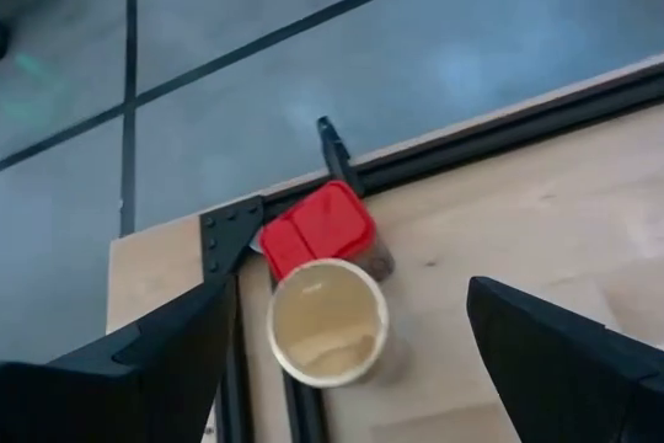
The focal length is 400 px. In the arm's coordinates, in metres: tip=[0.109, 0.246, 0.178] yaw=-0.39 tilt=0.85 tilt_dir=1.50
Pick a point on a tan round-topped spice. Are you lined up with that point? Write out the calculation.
Tan round-topped spice: pixel (326, 323)
Where the gripper would land if lowered vertically: (387, 338)
Offset right in the picture ≈ -0.028 m
Offset up in the picture ≈ 0.009 m
Picture right, in the arm's axes = (cos(yaw), sin(yaw)) = (cos(-0.39), sin(-0.39)) = (0.925, -0.380)
Picture up, in the arm's axes = (-sin(yaw), cos(yaw)) = (0.380, 0.925)
Move = offset right × picture right + offset up × picture up = -0.028 × (0.925, -0.380) + 0.009 × (0.380, 0.925) = (-0.022, 0.019) m
Target = tip + move = (0.109, 0.246) + (-0.022, 0.019) = (0.087, 0.265) m
Distance to move = √((-0.022)² + 0.019²) = 0.029 m
Lined up (within 0.02 m)? 0.029 ≥ 0.02, so no
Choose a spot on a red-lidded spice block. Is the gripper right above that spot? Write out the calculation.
Red-lidded spice block: pixel (319, 228)
Where the gripper would land if lowered vertically: (387, 338)
Offset right in the picture ≈ -0.038 m
Offset up in the picture ≈ 0.069 m
Picture right, in the arm's axes = (cos(yaw), sin(yaw)) = (cos(-0.39), sin(-0.39)) = (0.925, -0.380)
Picture up, in the arm's axes = (-sin(yaw), cos(yaw)) = (0.380, 0.925)
Move = offset right × picture right + offset up × picture up = -0.038 × (0.925, -0.380) + 0.069 × (0.380, 0.925) = (-0.009, 0.078) m
Target = tip + move = (0.109, 0.246) + (-0.009, 0.078) = (0.100, 0.324) m
Distance to move = √((-0.009)² + 0.078²) = 0.079 m
Lined up (within 0.02 m)? 0.079 ≥ 0.02, so no
